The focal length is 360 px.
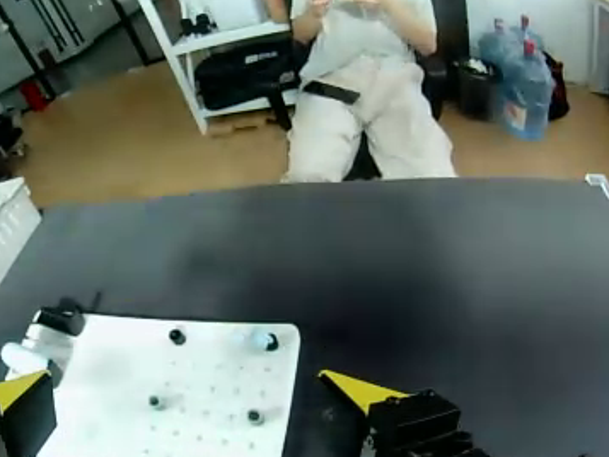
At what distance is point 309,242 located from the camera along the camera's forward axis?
348mm

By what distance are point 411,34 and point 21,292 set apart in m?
1.237

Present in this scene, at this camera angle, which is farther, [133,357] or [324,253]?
[324,253]

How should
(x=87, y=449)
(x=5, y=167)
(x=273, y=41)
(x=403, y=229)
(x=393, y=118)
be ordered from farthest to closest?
(x=5, y=167) → (x=273, y=41) → (x=393, y=118) → (x=403, y=229) → (x=87, y=449)

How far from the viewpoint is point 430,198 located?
0.366 m

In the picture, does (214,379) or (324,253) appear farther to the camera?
(324,253)

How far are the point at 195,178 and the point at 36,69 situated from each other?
11.583 ft

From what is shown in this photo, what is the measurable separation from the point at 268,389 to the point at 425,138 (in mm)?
791

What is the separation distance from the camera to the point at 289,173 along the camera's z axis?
3.026ft

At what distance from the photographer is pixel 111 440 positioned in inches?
8.70

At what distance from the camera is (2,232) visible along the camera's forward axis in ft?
1.262

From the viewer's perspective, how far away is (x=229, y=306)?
1.018ft

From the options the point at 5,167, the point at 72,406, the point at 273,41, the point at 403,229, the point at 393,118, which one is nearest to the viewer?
the point at 72,406

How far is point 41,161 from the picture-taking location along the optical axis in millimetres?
2382

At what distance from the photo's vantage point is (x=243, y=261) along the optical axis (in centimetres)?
34.4

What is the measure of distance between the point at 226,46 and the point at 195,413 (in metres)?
2.193

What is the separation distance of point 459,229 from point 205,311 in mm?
254

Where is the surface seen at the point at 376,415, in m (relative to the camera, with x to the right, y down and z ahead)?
(0.019, 0.041, 0.074)

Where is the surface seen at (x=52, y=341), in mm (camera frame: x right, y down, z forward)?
(-255, 119, 293)

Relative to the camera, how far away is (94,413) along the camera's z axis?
0.238 m

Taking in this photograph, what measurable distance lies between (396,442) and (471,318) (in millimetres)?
234

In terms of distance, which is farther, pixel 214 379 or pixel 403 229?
pixel 403 229

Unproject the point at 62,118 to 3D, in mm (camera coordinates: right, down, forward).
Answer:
(-2372, -1199, 2960)
